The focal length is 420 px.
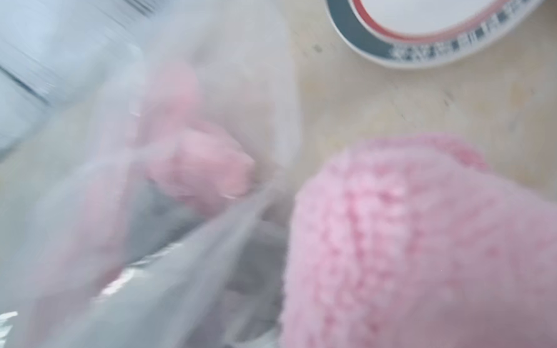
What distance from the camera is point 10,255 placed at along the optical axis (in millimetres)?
603

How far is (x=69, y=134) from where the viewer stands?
0.559 m

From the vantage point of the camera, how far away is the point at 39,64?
0.542m

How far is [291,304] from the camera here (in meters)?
0.067

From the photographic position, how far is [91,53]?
20.72 inches

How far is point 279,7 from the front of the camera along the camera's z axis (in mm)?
354

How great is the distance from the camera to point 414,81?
0.868 feet

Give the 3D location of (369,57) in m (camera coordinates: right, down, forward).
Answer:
(0.061, -0.071, 0.267)

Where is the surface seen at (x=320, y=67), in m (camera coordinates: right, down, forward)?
(0.034, -0.075, 0.317)

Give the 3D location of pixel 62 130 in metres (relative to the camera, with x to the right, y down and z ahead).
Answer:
(-0.254, -0.049, 0.573)

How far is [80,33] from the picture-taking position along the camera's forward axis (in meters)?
0.499

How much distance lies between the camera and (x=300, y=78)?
0.329m
